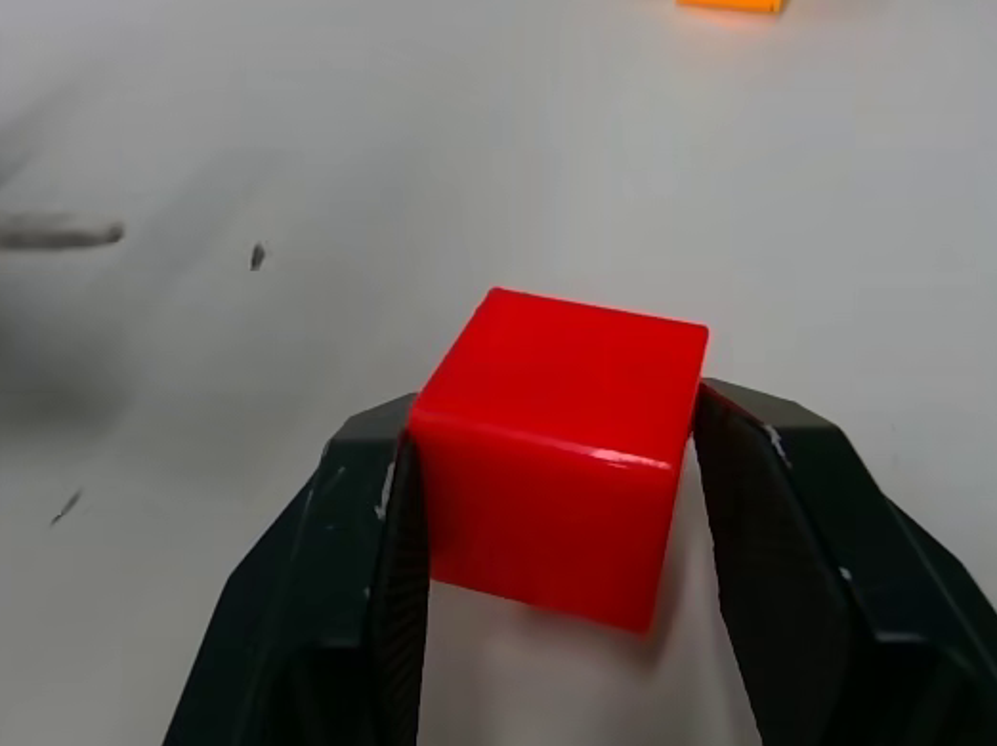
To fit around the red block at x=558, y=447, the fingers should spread 1.1 inches.
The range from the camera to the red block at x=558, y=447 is 3.1 inches.
